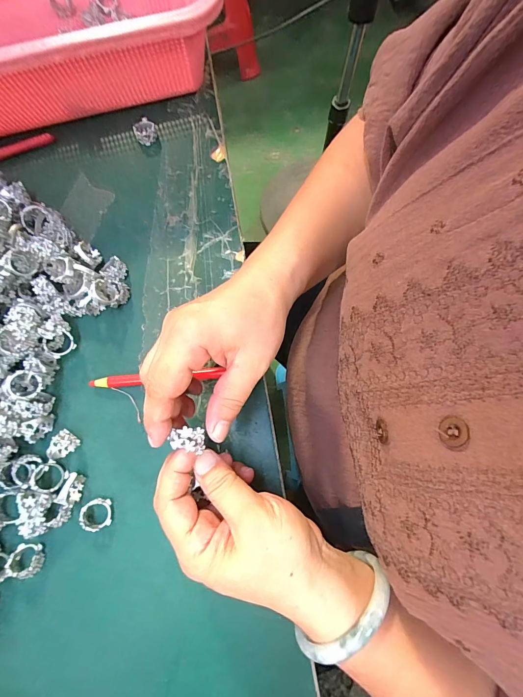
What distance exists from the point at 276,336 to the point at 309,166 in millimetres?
1109

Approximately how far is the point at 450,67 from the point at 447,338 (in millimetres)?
131

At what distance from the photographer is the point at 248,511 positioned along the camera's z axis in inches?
7.17

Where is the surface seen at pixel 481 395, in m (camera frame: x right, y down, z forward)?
(0.094, 0.020, 0.142)

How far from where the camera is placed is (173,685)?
0.766 feet

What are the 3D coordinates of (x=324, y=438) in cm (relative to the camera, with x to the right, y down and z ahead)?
(5.5, 7.9, 29.0)

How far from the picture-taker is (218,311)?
0.627ft

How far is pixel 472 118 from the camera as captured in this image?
0.528 ft

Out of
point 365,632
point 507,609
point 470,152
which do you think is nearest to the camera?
point 507,609

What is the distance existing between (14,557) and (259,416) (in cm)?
21.1

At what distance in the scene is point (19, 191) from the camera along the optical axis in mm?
298

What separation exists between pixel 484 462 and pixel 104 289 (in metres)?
0.291

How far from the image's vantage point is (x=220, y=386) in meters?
0.205

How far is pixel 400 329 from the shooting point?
0.168m

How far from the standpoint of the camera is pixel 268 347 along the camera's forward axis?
205 millimetres

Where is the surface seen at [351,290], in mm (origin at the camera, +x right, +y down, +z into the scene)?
(55, -35, 203)

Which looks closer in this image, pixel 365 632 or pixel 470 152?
pixel 470 152

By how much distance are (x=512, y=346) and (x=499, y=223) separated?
5.1 cm

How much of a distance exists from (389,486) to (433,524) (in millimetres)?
27

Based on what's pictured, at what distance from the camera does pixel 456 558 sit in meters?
0.139

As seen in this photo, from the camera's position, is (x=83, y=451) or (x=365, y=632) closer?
(x=365, y=632)

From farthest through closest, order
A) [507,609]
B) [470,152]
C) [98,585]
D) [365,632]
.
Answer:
[98,585], [365,632], [470,152], [507,609]
